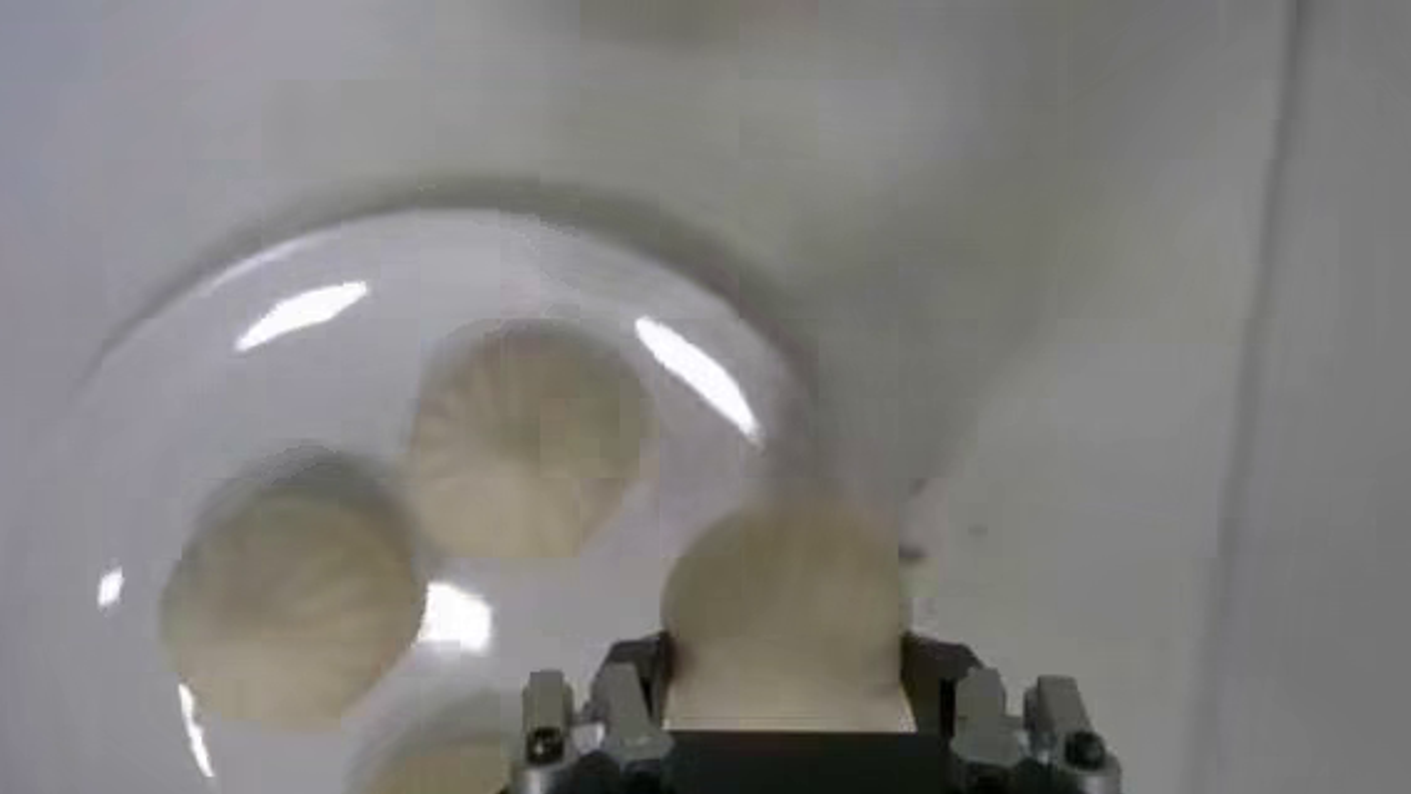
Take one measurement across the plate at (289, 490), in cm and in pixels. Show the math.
True size ≈ 22.2 cm
Endpoints: (145, 323), (496, 730)
Apparent size = √((496 - 145)² + (730 - 323)²) = 537 px
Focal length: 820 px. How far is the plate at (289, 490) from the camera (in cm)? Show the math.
Distance from the camera = focal length · true size / apparent size = 820 · 22.2 / 537 = 33.9 cm
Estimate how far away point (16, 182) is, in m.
0.320
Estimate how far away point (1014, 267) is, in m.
0.407
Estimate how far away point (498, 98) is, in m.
0.354
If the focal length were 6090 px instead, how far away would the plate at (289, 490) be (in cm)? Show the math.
Distance from the camera = focal length · true size / apparent size = 6090 · 22.2 / 537 = 251.8 cm
